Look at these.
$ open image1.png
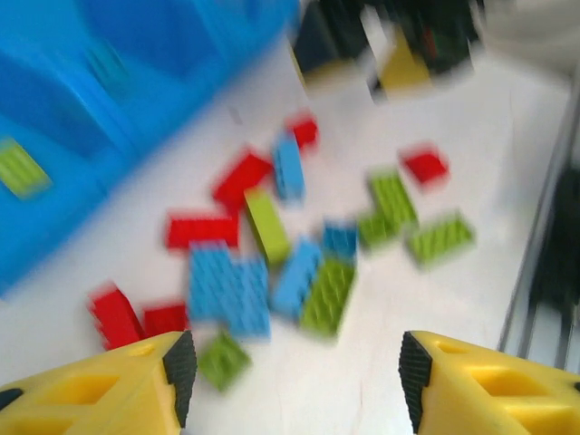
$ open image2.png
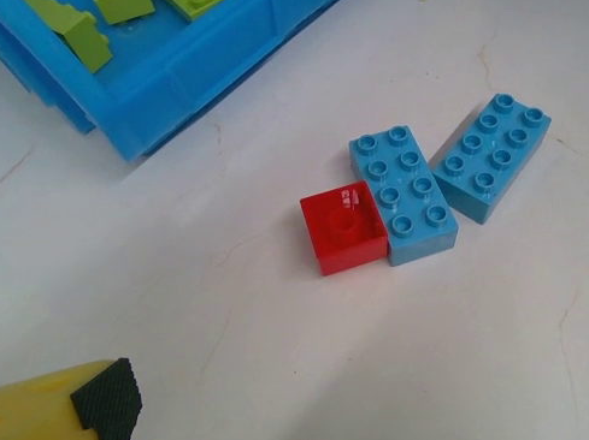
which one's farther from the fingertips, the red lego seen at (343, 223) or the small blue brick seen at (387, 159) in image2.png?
the small blue brick
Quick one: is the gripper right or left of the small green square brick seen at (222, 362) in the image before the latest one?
right
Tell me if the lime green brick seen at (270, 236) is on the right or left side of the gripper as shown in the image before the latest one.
left
